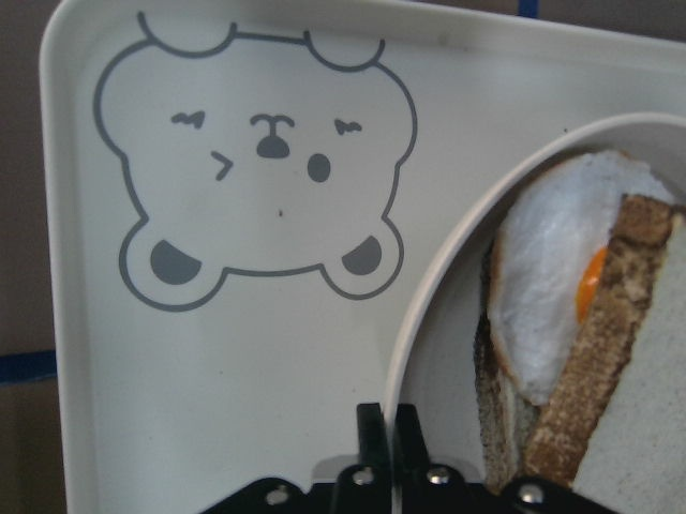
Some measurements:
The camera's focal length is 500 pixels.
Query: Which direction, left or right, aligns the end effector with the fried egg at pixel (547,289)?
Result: Right.
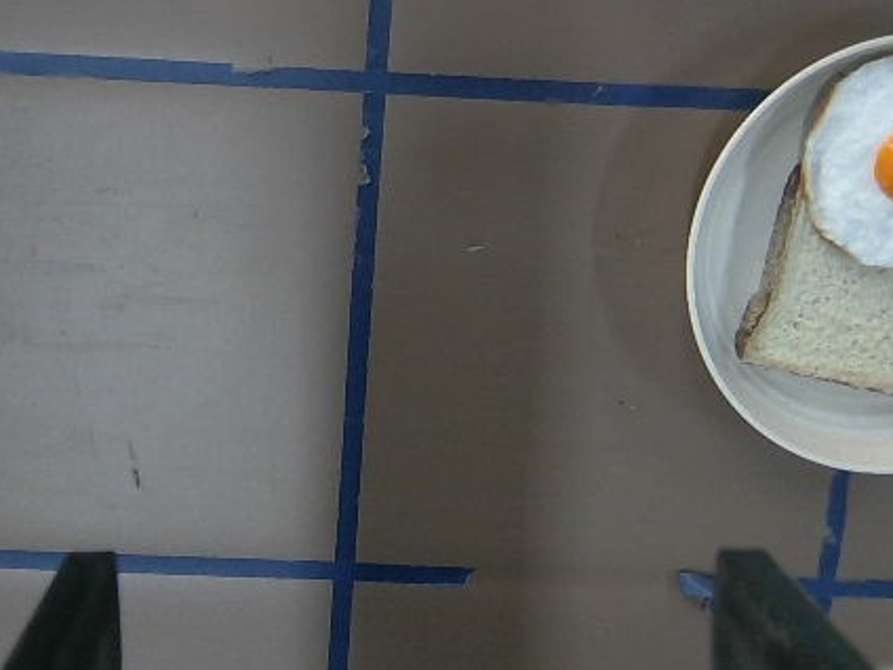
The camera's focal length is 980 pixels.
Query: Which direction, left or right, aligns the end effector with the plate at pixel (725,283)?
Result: Right.
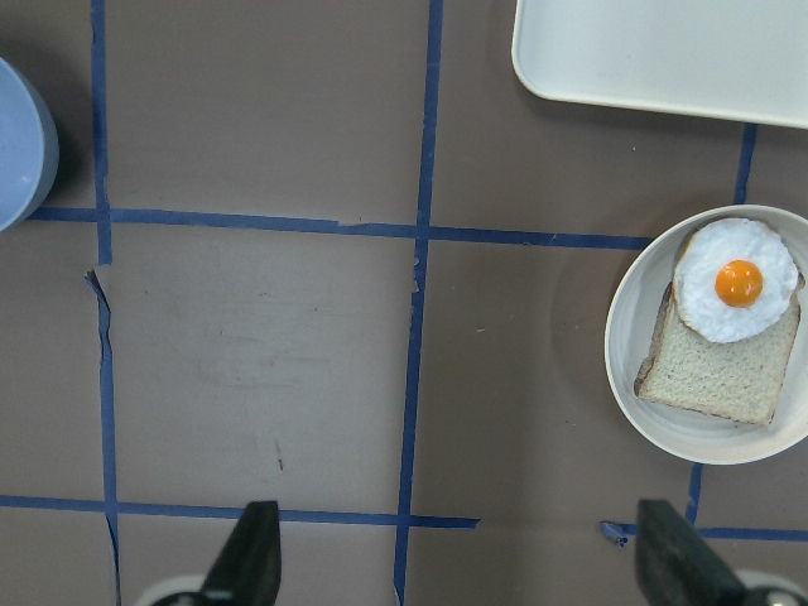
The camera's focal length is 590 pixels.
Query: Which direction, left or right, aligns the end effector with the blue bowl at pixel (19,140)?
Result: Left.
